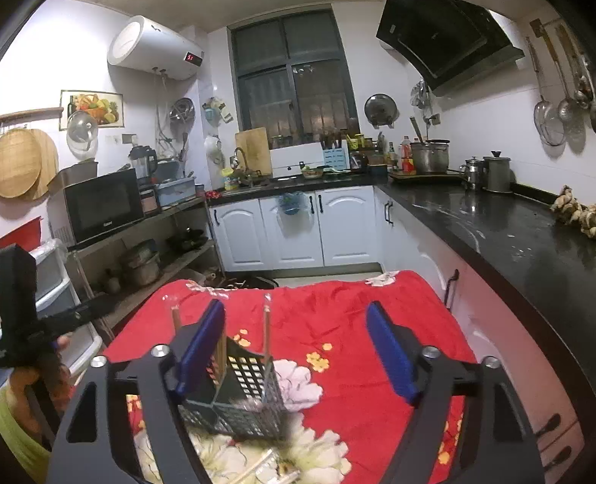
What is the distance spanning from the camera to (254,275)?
190.4cm

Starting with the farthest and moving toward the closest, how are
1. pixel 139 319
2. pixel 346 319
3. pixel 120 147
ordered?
pixel 120 147 > pixel 139 319 > pixel 346 319

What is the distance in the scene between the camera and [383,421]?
8.90 inches

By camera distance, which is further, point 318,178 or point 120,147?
point 318,178

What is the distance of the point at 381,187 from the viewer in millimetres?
1222

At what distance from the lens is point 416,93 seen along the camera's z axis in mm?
1460

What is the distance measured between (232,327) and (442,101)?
173.4cm

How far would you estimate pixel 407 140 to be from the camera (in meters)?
1.473

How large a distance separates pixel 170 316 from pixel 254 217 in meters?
1.233

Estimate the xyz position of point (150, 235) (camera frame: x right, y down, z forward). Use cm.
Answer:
(-111.8, -5.3, 151.7)

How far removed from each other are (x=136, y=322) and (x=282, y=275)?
1396 mm

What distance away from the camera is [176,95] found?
1.647 m

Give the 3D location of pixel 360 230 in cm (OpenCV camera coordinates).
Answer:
(44.3, -8.0, 161.8)

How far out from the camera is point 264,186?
1.795m

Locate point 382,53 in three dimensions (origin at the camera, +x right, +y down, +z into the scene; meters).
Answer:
(0.790, -1.756, 1.531)

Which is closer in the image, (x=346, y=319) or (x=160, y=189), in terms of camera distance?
(x=346, y=319)

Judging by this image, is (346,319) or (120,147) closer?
(346,319)

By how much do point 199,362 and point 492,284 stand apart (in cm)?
37.4

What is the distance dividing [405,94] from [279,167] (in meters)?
1.387

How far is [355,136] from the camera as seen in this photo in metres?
1.826

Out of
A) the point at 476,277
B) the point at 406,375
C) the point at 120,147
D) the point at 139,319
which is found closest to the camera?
the point at 406,375

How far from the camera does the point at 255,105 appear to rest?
6.821ft

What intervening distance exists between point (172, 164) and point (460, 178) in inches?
74.53
